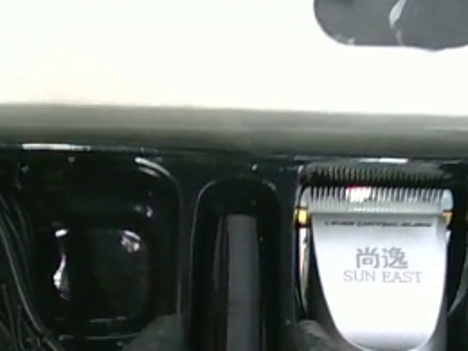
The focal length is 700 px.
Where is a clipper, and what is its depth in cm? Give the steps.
Pixel: (371, 224)
Edges: (300, 281), (445, 287)
Size in pixels = sqrt((445 - 300)^2 + (287 - 281)^2) = 145 px
Physical size: about 4.0 cm
Distance = focal length * physical size / size in pixels = 700 * 4.0 / 145 = 19.3 cm
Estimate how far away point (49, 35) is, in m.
0.178
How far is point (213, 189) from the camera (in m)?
0.186
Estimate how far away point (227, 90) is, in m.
0.177
